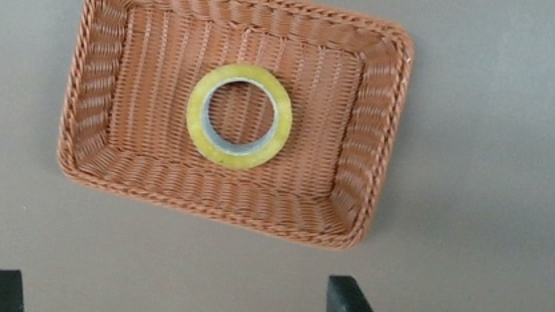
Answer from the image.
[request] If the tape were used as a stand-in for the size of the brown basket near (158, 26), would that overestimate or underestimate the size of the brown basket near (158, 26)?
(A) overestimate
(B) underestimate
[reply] (B) underestimate
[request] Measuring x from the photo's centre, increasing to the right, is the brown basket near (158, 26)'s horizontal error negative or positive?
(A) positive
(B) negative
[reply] (B) negative
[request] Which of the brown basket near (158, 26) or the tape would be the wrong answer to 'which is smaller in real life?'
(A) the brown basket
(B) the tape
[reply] (A) the brown basket
